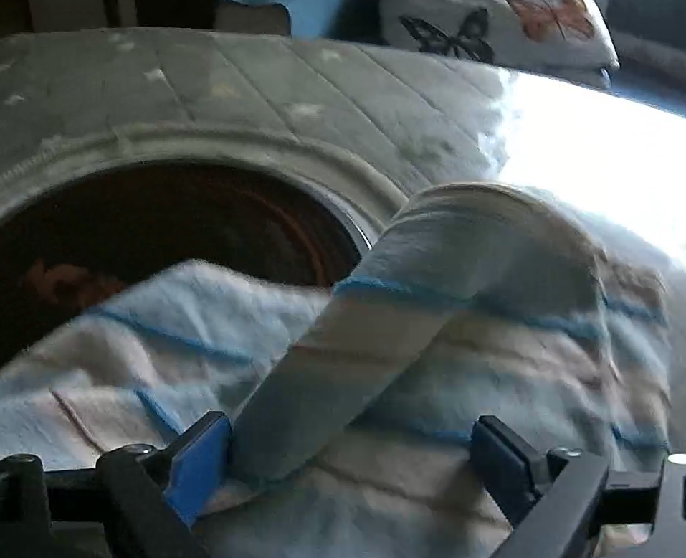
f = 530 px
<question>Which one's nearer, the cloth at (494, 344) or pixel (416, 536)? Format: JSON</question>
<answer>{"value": "pixel (416, 536)"}</answer>
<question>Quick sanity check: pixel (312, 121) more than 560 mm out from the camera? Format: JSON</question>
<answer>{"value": false}</answer>
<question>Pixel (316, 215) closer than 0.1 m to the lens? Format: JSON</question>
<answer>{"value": false}</answer>
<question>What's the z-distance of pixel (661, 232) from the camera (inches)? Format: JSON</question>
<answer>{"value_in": 9.9}</answer>
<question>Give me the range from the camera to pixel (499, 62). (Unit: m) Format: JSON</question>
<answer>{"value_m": 1.222}</answer>
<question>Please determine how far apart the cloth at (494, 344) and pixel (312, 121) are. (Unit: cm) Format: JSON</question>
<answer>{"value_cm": 20.2}</answer>
